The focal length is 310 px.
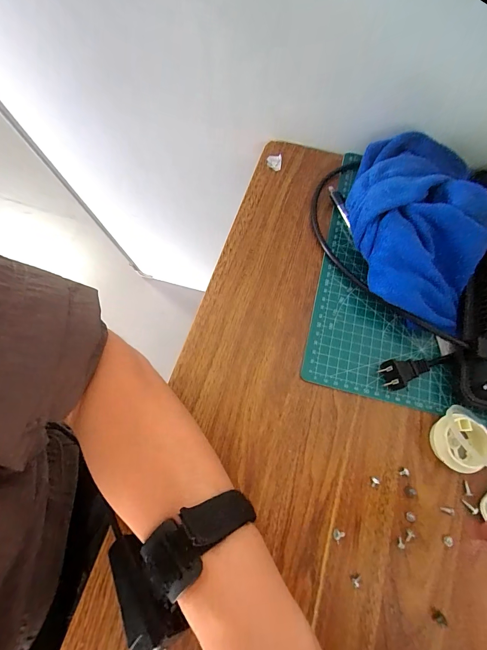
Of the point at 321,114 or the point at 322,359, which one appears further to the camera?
the point at 321,114

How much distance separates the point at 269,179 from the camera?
0.379 m

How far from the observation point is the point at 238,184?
534mm

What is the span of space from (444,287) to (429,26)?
0.233 meters

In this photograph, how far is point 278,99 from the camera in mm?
321

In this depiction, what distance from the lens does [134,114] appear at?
0.415 metres

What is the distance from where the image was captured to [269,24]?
0.624ft

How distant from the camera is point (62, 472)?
13.68 inches

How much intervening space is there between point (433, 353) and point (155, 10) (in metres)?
0.352

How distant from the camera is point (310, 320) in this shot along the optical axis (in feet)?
1.036

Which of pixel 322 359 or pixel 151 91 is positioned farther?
pixel 151 91

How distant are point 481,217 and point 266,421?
0.271m

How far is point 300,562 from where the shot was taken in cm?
24.6

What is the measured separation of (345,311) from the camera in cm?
32.0

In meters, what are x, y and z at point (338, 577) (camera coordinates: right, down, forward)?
(0.077, 0.203, 0.244)

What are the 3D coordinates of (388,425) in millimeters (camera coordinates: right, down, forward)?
(136, 94, 284)

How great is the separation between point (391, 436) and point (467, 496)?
3.01 inches

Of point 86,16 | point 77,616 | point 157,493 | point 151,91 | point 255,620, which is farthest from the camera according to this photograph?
point 151,91

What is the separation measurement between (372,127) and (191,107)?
23.8 centimetres

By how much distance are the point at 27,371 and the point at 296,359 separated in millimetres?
216

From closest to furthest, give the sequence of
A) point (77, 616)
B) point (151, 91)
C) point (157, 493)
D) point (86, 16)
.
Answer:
1. point (157, 493)
2. point (77, 616)
3. point (86, 16)
4. point (151, 91)

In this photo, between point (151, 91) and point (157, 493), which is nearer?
point (157, 493)

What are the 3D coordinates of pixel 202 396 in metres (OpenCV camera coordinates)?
(-0.038, 0.067, 0.289)
